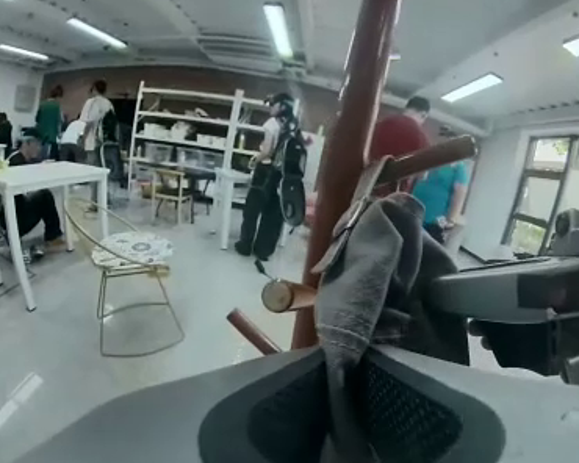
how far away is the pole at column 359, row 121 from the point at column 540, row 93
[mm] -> 4095 mm
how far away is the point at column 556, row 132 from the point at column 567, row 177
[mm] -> 764 mm
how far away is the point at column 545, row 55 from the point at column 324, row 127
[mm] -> 3406 mm
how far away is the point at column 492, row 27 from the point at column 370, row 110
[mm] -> 2909 mm
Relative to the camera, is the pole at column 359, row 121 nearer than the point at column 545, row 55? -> yes
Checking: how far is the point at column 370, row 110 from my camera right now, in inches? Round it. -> 6 in
